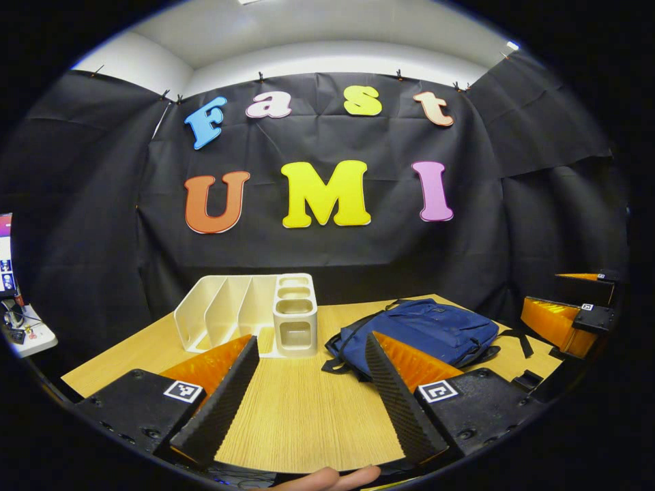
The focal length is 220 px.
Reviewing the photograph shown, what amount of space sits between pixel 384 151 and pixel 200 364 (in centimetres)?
95.7

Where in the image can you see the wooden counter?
(300,416)

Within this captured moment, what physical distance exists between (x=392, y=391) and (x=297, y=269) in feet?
2.433

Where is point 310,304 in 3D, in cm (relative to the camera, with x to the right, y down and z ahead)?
(-3.9, 15.7, 48.6)

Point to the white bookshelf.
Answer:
[232,315]

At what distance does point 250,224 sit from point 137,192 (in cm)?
64.0

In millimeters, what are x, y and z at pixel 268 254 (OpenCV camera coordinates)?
(-225, 40, 804)

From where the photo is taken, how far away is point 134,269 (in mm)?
680

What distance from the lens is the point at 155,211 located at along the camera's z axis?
74.3 cm

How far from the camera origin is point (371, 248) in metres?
0.816

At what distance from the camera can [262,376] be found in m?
0.354

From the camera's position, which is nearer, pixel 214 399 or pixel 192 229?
pixel 214 399

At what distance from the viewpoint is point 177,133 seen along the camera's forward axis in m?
0.768

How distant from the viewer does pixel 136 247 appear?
70.5 cm

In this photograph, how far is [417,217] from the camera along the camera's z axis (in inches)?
30.96

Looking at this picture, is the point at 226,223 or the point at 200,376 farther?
the point at 226,223

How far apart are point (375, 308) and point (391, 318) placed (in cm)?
27.9

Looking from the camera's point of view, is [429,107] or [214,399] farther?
[429,107]

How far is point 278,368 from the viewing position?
0.385 metres
